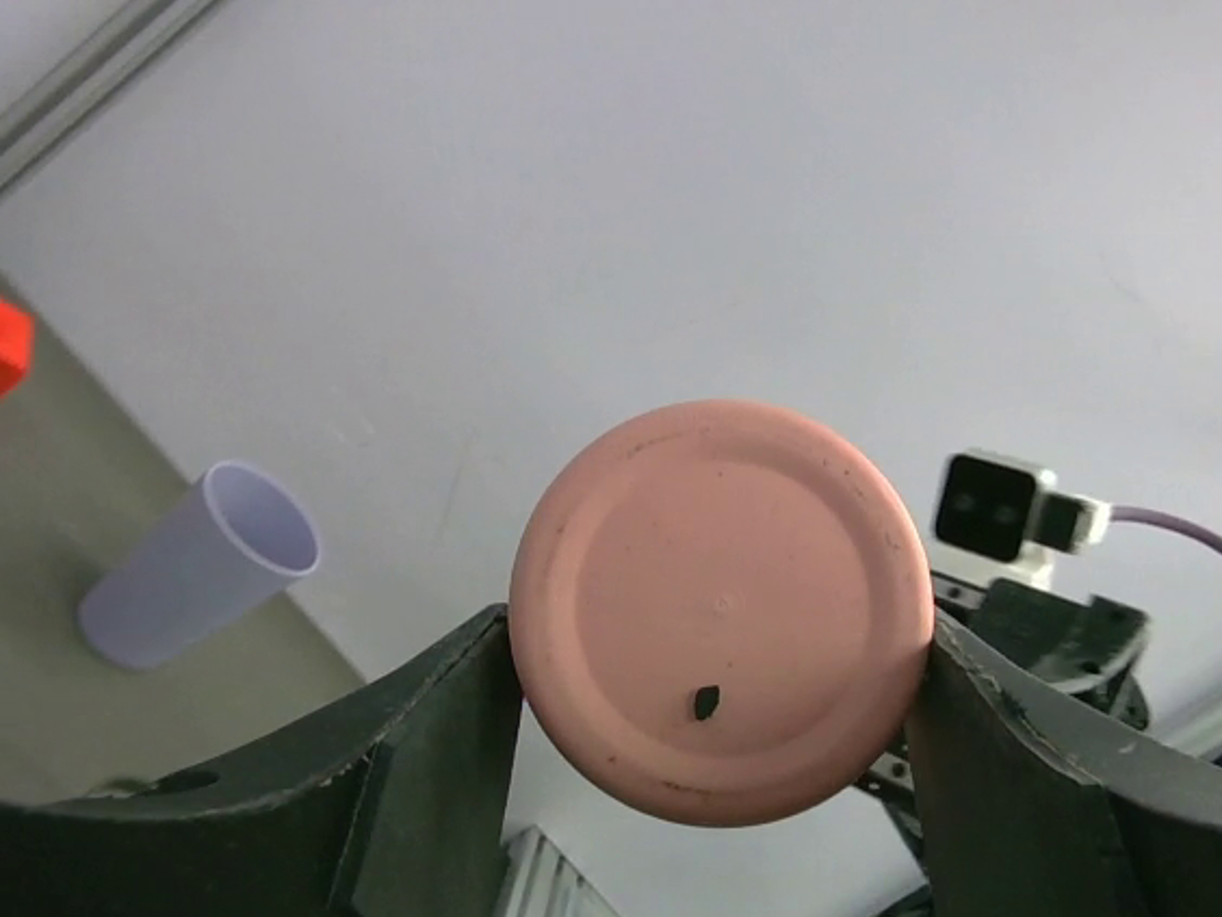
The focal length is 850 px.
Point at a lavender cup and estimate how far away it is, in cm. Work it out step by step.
Location: (200, 566)
Edges: (117, 663), (287, 493)
Size in the image = √((287 - 117)² + (663 - 493)²) = 240 px
Physical size ≈ 14.6 cm
Depth = focal length · physical size / size in the image = 850 · 14.6 / 240 = 51.7 cm
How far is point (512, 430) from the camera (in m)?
0.742
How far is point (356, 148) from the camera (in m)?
0.686
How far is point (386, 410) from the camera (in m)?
0.735
